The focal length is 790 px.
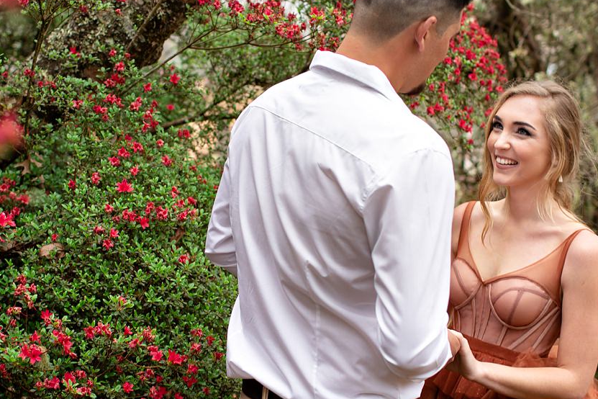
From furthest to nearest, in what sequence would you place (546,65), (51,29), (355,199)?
(546,65)
(51,29)
(355,199)

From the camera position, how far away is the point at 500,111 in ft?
8.87

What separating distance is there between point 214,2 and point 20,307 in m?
1.61

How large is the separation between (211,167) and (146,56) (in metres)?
0.64

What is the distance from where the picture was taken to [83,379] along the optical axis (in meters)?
2.40

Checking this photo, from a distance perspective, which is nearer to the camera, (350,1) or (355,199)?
(355,199)

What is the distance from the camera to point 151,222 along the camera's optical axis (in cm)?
284

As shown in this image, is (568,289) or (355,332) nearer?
(355,332)

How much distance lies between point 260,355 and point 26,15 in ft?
6.05

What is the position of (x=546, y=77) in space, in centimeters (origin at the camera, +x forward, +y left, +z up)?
(620, -192, 95)

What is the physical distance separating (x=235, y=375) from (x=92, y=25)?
211 cm

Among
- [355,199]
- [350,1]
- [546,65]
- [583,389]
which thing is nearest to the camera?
[355,199]

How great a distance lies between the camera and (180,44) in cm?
406

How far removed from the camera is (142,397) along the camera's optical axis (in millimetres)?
2486

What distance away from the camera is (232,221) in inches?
80.0

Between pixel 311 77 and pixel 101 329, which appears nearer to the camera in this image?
pixel 311 77

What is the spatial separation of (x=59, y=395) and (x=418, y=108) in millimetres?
2271

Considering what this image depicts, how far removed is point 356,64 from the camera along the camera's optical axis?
6.04 ft

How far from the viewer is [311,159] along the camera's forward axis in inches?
69.7

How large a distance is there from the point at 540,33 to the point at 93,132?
16.2 ft

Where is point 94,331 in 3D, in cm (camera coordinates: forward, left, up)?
(245, 64, -41)

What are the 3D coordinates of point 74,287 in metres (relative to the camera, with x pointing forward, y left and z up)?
(2.63, 0.75, -0.29)

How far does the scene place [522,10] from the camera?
20.6 feet
